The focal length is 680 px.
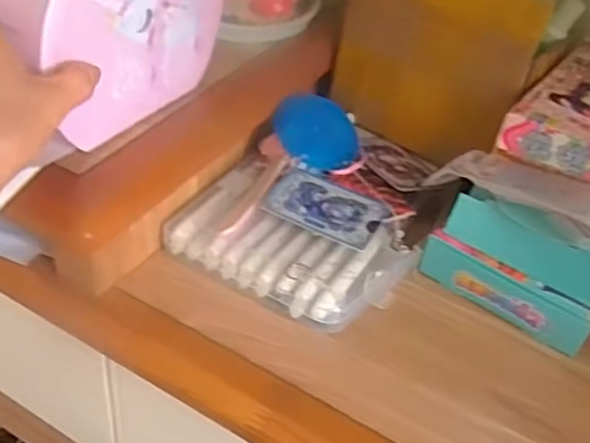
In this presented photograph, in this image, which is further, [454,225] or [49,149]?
[454,225]

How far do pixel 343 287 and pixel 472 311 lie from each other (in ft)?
0.352

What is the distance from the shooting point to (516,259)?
0.519m

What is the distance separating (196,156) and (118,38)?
10.3 centimetres

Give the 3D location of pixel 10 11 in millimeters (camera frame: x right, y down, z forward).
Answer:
(-173, -127, 420)

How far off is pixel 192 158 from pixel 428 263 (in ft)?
0.674

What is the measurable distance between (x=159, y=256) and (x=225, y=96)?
14.3 cm

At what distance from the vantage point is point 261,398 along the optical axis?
44.1 cm

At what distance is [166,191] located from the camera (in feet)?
1.629

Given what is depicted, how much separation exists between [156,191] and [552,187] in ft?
0.971

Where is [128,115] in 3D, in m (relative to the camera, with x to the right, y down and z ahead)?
(-0.122, -0.077, 0.503)

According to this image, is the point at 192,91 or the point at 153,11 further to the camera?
the point at 192,91

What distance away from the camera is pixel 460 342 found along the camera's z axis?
1.674ft

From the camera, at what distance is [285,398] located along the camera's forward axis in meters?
0.438

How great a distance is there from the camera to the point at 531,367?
49.4cm

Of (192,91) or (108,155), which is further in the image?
(192,91)

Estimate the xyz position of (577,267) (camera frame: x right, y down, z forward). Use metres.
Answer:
(0.202, 0.034, 0.499)

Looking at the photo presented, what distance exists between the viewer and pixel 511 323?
0.528m

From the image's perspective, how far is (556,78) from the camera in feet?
1.881

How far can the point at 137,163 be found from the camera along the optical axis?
500mm

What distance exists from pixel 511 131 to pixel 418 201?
120 mm
